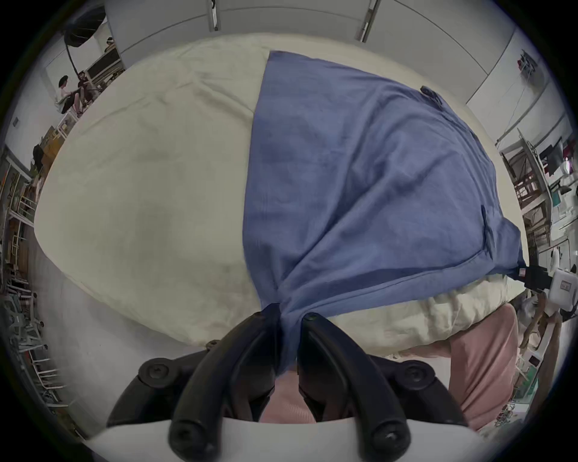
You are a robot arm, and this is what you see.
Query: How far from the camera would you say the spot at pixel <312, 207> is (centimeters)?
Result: I'd estimate 15.7 centimeters.
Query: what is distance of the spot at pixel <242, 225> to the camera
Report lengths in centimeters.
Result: 15.3 centimeters, roughly.
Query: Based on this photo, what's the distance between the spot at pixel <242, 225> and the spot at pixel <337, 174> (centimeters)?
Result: I'd say 10.8 centimeters.
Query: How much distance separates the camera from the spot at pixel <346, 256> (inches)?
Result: The spot at pixel <346, 256> sits about 6.0 inches away.
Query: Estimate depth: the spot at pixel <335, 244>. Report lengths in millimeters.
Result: 152 millimeters from the camera.
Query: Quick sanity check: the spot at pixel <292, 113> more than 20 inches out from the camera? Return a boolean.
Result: false
